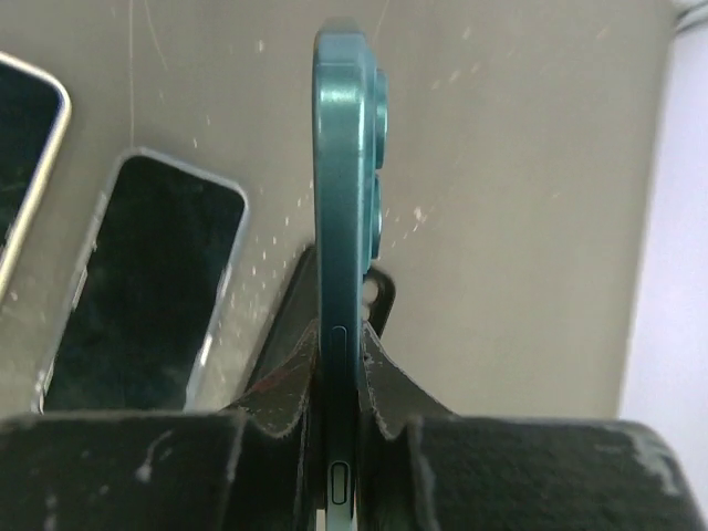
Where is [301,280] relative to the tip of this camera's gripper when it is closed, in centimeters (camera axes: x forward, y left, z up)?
(13.5, 3.1, 1.3)

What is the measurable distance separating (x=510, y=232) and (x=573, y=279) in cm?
10.5

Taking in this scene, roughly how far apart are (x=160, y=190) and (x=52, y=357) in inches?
3.94

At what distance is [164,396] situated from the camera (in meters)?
0.24

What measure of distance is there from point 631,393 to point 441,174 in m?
0.37

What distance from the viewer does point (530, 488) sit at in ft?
0.10

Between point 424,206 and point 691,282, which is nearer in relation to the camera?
point 424,206

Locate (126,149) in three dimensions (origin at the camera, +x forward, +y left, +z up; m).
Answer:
(0.237, 0.125, 0.066)

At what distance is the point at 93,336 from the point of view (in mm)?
221

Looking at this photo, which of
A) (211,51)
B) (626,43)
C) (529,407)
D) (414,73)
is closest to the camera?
(211,51)

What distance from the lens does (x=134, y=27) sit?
0.783ft

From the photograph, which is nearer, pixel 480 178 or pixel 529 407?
pixel 480 178

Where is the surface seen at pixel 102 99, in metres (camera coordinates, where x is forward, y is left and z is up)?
(0.231, 0.135, 0.092)

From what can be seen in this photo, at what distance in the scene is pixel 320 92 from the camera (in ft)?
0.22

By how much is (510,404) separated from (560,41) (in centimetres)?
36.1

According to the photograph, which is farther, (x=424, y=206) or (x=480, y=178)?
(x=480, y=178)

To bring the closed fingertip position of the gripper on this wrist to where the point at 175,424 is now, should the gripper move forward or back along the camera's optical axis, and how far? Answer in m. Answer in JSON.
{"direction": "back", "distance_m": 0.116}

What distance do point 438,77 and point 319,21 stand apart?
0.355 ft

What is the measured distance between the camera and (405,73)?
0.33m

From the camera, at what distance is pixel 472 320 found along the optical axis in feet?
1.21

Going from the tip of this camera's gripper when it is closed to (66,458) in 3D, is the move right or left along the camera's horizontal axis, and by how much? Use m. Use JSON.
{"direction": "left", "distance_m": 0.017}

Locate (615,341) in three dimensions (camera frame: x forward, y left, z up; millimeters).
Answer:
(481, -293, -81)

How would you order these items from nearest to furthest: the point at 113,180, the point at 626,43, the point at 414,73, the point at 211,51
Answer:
1. the point at 113,180
2. the point at 211,51
3. the point at 414,73
4. the point at 626,43

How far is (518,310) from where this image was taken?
398mm

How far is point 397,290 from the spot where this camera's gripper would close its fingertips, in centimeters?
18.4

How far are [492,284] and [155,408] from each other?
28.0 centimetres

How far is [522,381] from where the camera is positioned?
15.79 inches
